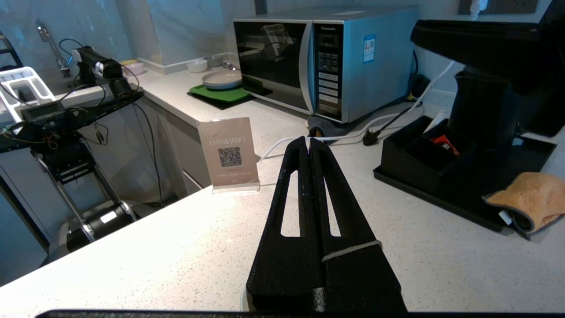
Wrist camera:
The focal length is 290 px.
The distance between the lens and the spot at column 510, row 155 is 62.5 cm.
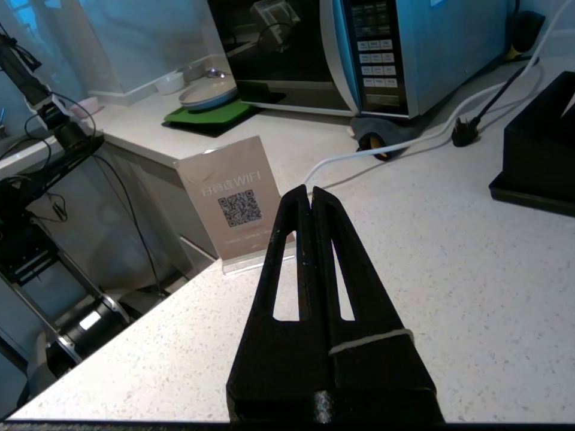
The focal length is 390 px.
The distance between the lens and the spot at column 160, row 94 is 144.9 cm.
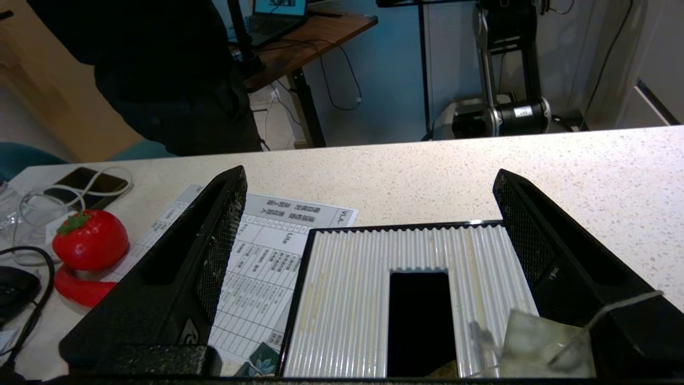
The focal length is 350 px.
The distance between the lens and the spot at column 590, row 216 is 35.9 cm.
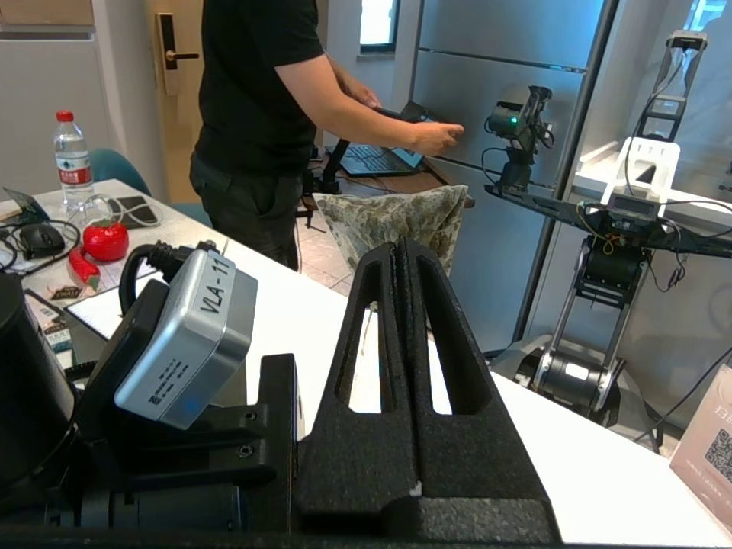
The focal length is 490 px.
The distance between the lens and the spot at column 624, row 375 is 167.5 cm.
